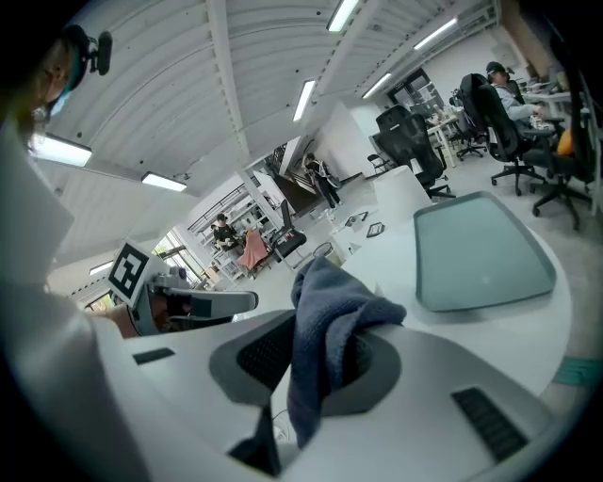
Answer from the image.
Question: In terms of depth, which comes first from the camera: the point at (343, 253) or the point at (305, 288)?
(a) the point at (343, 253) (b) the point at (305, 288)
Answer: b

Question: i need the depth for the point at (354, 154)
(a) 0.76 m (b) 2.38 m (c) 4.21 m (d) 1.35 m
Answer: c

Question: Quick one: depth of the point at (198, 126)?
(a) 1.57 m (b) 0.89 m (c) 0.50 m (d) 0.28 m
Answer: a

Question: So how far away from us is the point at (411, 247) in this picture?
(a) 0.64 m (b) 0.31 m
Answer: b

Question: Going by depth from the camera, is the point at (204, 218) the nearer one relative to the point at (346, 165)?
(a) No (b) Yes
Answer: b

